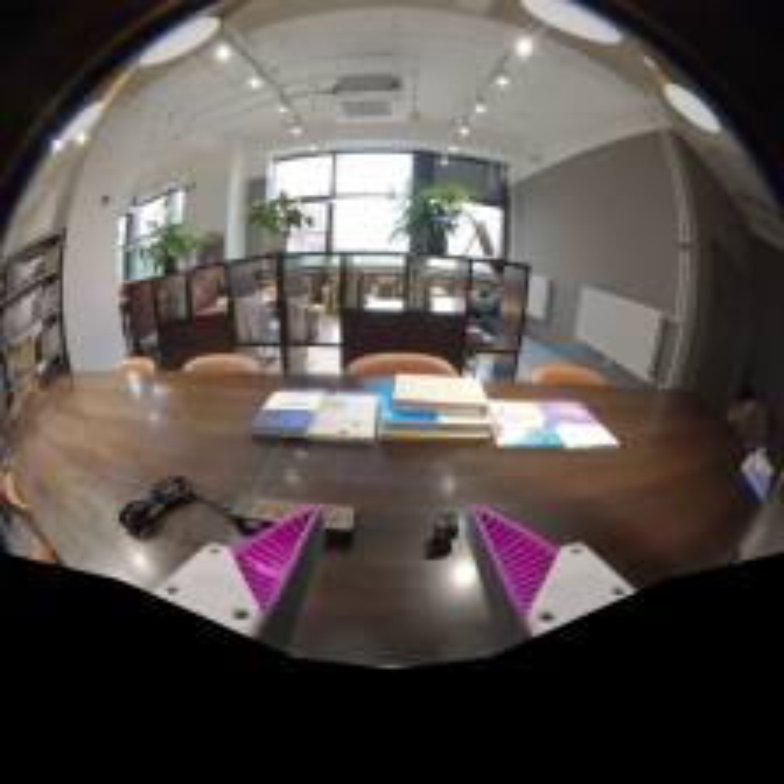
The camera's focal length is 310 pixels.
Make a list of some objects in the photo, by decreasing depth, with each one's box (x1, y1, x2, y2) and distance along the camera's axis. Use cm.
white radiator: [525, 276, 550, 322]; 477.4 cm
white radiator: [574, 287, 665, 382]; 248.9 cm
green potted plant: [248, 192, 315, 252]; 185.9 cm
green potted plant: [140, 220, 210, 276]; 167.6 cm
green potted plant: [388, 182, 472, 256]; 167.0 cm
orange chair: [346, 354, 458, 378]; 115.7 cm
orange chair: [532, 368, 606, 385]; 115.3 cm
orange chair: [182, 354, 262, 374]; 114.5 cm
book: [539, 399, 620, 448]; 79.6 cm
book: [490, 399, 564, 448]; 78.5 cm
book: [308, 392, 378, 444]; 78.1 cm
book: [248, 388, 329, 438]; 77.0 cm
book: [392, 374, 486, 416]; 76.0 cm
book: [382, 385, 494, 434]; 72.5 cm
small black object: [434, 514, 458, 539]; 42.8 cm

